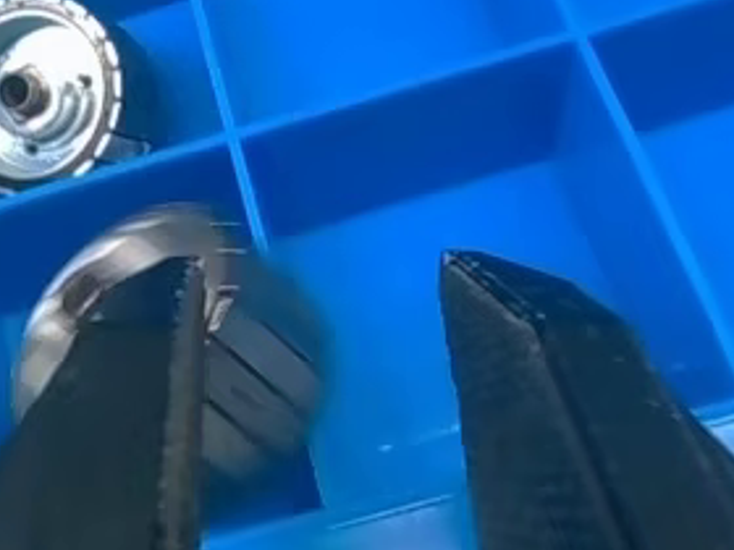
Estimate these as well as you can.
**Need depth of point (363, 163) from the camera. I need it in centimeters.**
16.1 cm or so.

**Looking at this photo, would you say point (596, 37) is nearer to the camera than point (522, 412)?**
no

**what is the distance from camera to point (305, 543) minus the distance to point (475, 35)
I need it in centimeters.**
Estimated -7.7 cm.

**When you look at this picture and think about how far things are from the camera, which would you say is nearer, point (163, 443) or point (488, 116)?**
Point (163, 443) is the nearer one.

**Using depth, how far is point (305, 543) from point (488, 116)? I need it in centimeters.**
Estimated: 7.6 cm.

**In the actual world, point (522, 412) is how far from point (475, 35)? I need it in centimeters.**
Best guess: 12.0 cm.

